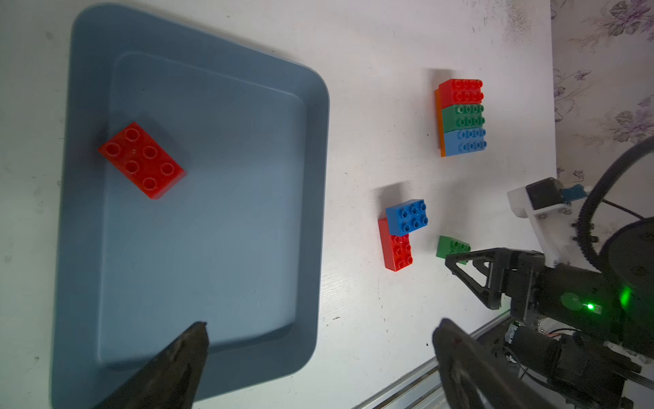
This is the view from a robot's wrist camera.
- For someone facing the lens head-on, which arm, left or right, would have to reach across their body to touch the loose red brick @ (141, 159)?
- left
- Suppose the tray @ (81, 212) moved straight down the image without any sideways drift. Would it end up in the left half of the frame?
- yes
